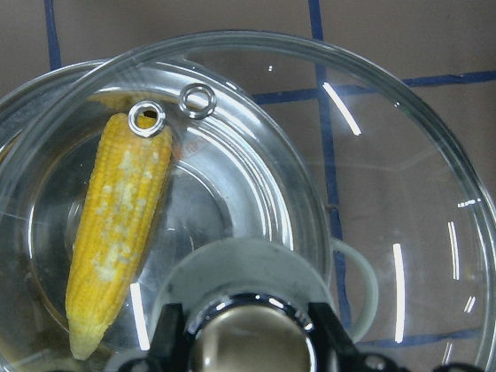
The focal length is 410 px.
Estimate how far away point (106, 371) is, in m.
0.12
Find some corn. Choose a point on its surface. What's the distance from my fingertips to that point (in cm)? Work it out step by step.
Where the fingertips would meet: pixel (245, 326), depth ≈ 16.0 cm
Corn: pixel (130, 164), depth ≈ 25.3 cm
Forward = object depth - fingertip depth = 25.3 - 16.0 = 9.3 cm
Right of the fingertips ≈ -6.3 cm
Down from the fingertips ≈ -6.7 cm
Total distance = √(forward² + right² + down²) = √(9.3² + (-6.3)² + (-6.7)²) = 13.1 cm
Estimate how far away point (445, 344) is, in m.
0.38
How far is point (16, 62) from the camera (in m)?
0.37
